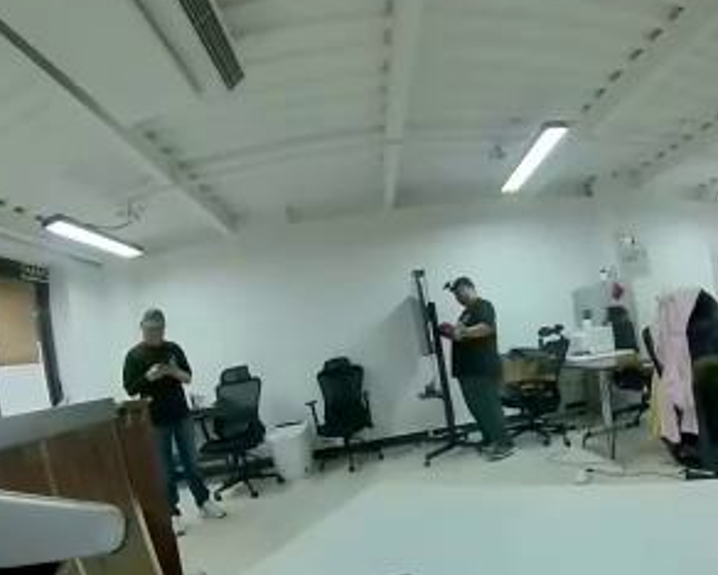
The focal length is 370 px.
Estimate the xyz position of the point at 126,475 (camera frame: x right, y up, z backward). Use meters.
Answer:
(-0.888, -0.634, -1.155)

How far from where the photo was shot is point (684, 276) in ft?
12.211

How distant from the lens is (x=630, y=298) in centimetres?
338.7

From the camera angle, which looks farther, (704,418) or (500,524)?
(704,418)

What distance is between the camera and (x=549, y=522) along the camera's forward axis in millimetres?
461

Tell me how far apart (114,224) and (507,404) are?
427.7 centimetres

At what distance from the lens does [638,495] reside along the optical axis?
455mm

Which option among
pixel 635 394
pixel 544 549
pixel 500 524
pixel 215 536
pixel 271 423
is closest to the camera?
pixel 544 549

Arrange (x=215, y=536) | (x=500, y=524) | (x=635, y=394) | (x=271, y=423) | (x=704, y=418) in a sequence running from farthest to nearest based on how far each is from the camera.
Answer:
1. (x=271, y=423)
2. (x=635, y=394)
3. (x=215, y=536)
4. (x=704, y=418)
5. (x=500, y=524)

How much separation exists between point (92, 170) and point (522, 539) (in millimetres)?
3556

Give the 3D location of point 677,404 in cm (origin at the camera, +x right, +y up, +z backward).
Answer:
(134.7, -41.6, -117.6)

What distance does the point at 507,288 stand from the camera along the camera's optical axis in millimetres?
3970

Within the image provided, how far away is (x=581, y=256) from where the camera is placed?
3953 millimetres

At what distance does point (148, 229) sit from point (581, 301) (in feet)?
15.653

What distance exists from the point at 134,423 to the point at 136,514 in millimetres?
363

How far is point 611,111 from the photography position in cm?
253.8

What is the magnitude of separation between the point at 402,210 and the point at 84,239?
10.172 ft

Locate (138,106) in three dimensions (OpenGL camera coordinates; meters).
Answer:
(-1.178, 1.020, -1.910)

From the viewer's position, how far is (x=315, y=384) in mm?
3958

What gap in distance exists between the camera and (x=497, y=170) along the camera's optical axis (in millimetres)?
3931

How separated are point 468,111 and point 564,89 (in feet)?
2.461

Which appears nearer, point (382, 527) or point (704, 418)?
point (382, 527)

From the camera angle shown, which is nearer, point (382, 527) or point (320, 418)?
point (382, 527)
